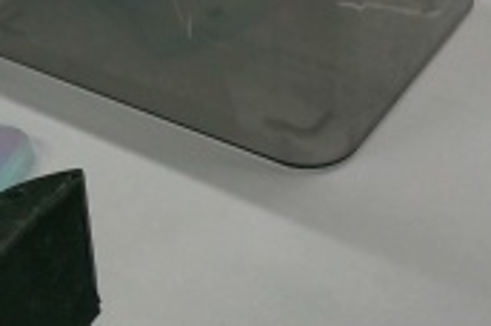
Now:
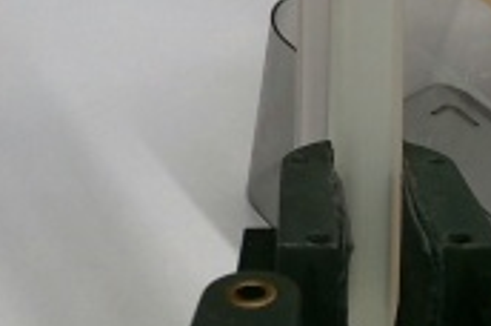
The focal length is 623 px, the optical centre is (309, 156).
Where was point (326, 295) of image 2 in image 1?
on the gripper
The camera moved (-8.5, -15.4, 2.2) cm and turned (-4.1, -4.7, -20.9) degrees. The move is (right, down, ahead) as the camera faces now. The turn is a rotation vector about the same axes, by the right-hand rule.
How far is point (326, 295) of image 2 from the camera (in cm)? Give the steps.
In image 1: it moves with the camera, so can't triangulate
Depth ≈ 7.0 cm
